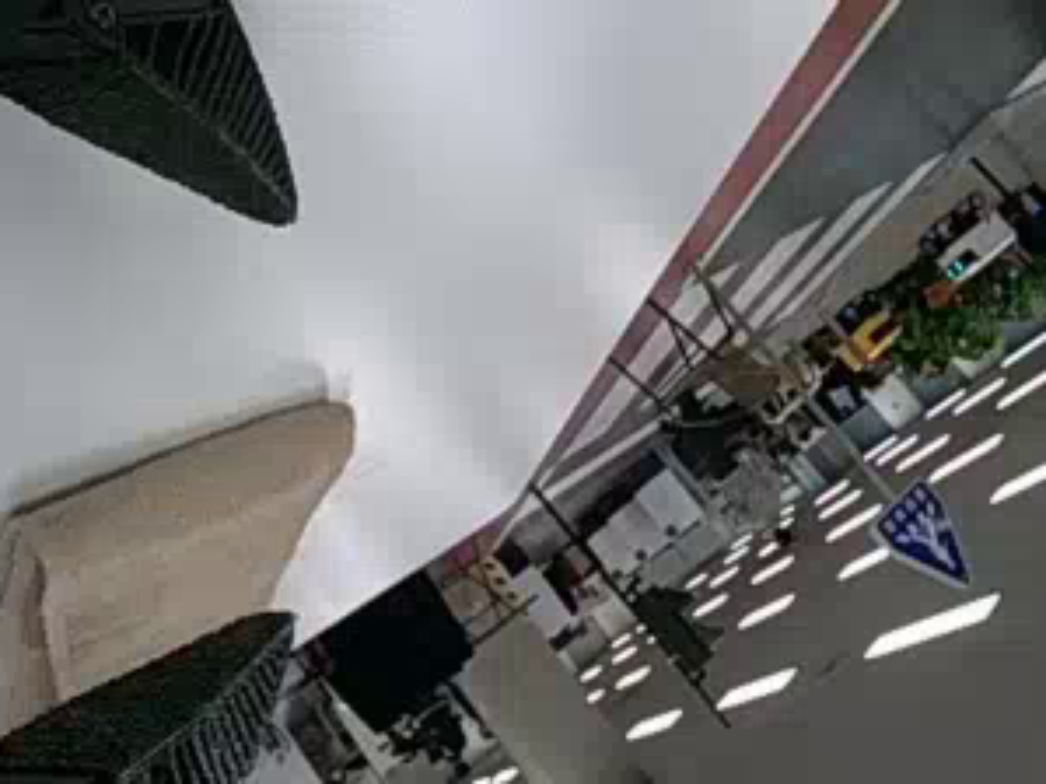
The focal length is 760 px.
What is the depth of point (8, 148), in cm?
20.2
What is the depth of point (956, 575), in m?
3.406
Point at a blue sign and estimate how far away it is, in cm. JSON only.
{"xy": [914, 526], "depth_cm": 350.3}
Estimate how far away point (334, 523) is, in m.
0.659
